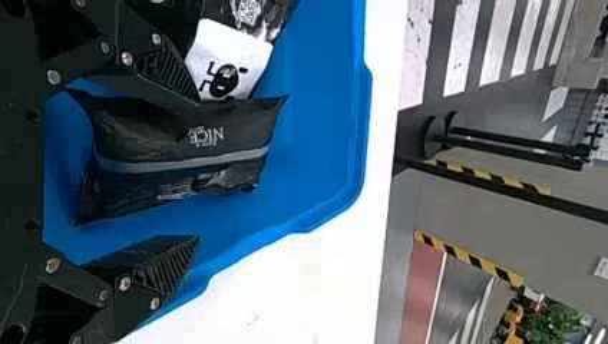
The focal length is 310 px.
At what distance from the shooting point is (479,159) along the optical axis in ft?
7.717

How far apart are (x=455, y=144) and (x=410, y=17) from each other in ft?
3.135

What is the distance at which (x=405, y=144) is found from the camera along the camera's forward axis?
83.22 inches

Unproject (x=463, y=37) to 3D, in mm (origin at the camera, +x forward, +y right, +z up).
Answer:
(2300, 1192, 995)

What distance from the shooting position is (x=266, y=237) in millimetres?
228

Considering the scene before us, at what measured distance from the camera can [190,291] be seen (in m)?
0.186

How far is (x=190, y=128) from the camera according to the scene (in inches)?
7.16

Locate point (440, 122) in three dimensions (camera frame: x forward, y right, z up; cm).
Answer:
(234.2, 103.4, 36.6)

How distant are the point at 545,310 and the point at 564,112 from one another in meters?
5.054

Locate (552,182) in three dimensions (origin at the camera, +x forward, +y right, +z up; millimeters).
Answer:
(1988, 1607, -77)

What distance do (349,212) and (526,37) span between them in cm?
414.6

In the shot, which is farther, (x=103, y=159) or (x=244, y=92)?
(x=244, y=92)

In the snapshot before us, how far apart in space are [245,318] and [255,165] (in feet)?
0.664

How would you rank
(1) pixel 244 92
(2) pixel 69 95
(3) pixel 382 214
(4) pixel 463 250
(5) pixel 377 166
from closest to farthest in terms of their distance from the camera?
(2) pixel 69 95 < (1) pixel 244 92 < (5) pixel 377 166 < (3) pixel 382 214 < (4) pixel 463 250

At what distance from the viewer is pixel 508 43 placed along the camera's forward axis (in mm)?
3045

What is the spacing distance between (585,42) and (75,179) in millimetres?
7423

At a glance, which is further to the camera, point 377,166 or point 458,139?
point 458,139

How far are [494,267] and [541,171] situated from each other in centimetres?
75.3

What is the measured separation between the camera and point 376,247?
19.97 inches

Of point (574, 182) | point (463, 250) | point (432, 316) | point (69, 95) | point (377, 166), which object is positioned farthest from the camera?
point (432, 316)

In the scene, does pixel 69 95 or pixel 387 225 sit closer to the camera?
pixel 69 95

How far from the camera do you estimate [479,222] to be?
2.209 meters

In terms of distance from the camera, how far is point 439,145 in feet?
7.970
